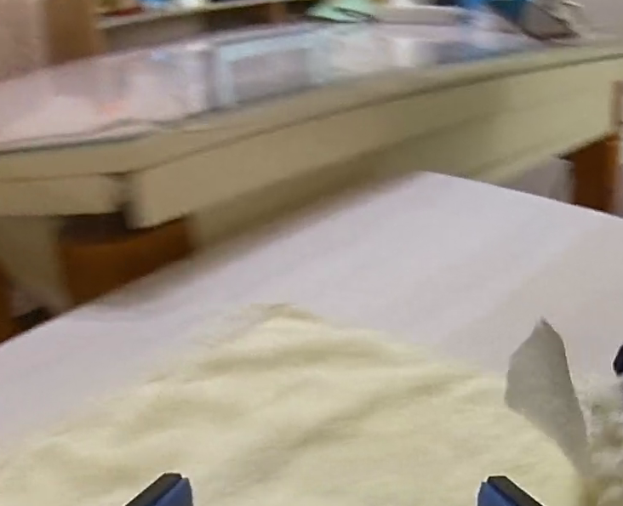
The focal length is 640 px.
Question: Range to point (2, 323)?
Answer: 39.6 inches

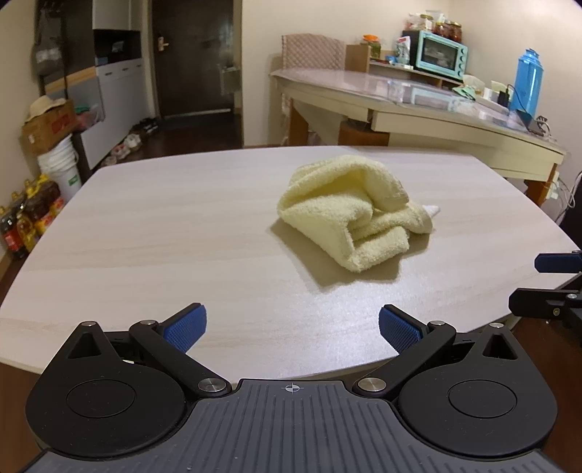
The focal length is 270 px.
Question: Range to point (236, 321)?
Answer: 7.4 inches

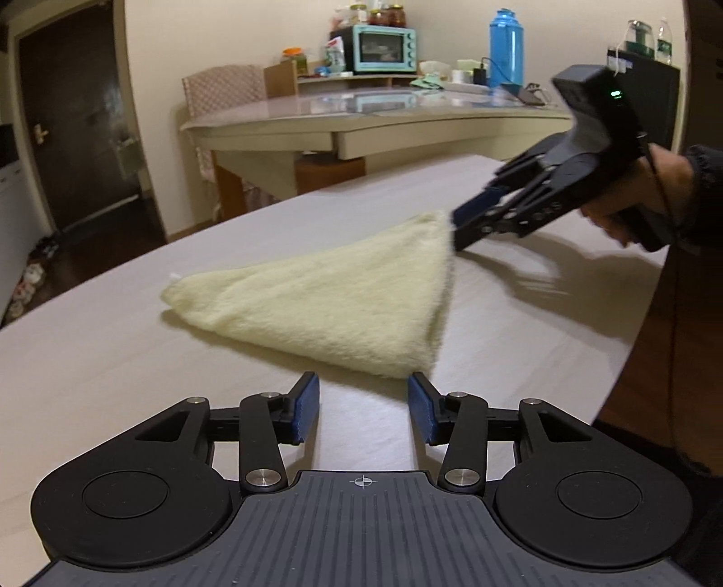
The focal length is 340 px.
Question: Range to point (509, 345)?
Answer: 7.6 inches

